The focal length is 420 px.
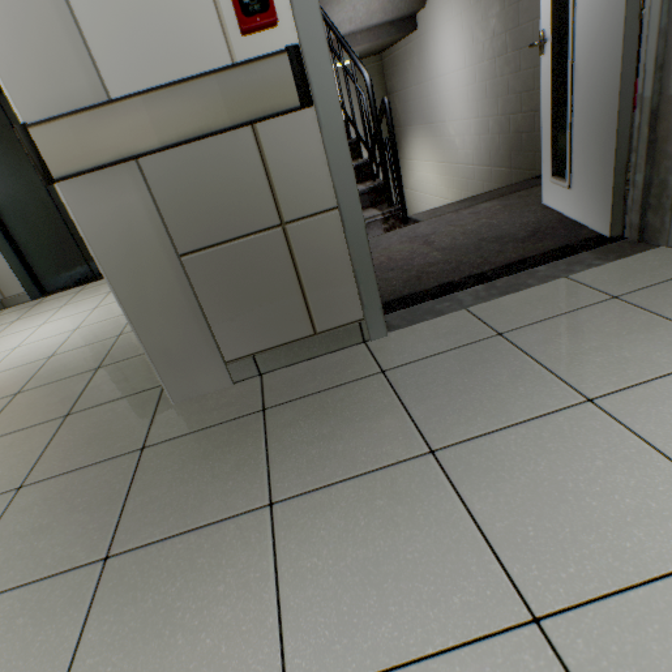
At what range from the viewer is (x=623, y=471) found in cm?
103

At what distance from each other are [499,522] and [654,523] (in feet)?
1.02

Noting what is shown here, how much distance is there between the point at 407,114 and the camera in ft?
21.8

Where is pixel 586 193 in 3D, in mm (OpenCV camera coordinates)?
(1406, -795, 2441)

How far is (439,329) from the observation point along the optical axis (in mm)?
1878

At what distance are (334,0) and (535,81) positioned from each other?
7.93 feet

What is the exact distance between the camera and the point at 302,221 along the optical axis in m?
1.68

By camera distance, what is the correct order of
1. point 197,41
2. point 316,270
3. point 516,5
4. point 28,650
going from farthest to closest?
point 516,5 > point 316,270 > point 197,41 > point 28,650

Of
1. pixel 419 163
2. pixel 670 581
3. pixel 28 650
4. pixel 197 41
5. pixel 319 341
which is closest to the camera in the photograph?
pixel 670 581

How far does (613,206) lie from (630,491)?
1743 mm

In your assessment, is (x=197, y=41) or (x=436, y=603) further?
(x=197, y=41)

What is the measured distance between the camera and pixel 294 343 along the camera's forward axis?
6.15 ft

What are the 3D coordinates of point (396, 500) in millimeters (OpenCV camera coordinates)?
(160, 444, 1112)

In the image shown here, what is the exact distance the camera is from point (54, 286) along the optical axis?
4.93 m

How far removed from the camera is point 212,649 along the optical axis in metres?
0.87

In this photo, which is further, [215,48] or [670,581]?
[215,48]

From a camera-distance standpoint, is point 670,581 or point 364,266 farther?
point 364,266

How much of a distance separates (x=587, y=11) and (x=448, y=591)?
2.63 metres

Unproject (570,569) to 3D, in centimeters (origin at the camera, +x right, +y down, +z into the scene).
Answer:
(48, 48, 86)

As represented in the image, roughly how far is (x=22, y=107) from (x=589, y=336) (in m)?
2.08

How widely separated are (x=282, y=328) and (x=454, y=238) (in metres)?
1.65

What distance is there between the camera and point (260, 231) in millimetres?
1666

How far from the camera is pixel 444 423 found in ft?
4.38
